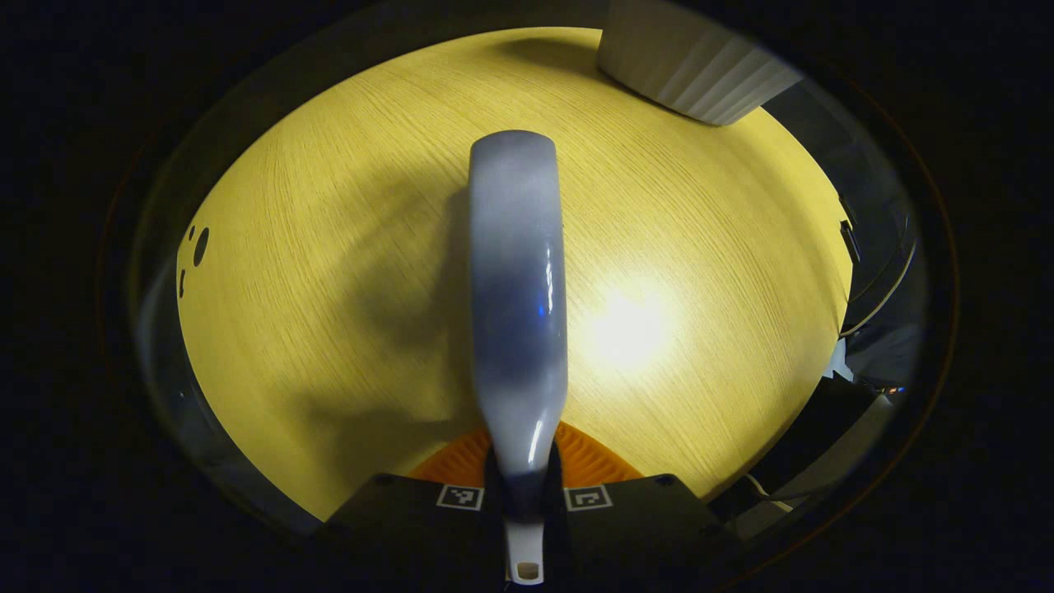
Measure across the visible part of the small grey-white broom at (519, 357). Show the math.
Real size ≈ 3.4 cm
Endpoints: (473, 359), (566, 356)
Size in the image = sqrt((566 - 473)^2 + (359 - 356)^2) = 93 px
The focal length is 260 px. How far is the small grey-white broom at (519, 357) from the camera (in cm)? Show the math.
Distance from the camera = focal length * real size / size in the image = 260 * 3.4 / 93 = 9.5 cm
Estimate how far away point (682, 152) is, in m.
0.151
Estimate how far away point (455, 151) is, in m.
0.143
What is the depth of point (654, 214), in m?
0.150
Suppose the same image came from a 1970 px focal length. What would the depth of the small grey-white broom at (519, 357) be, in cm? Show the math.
Distance from the camera = focal length * real size / size in the image = 1970 * 3.4 / 93 = 72.0 cm
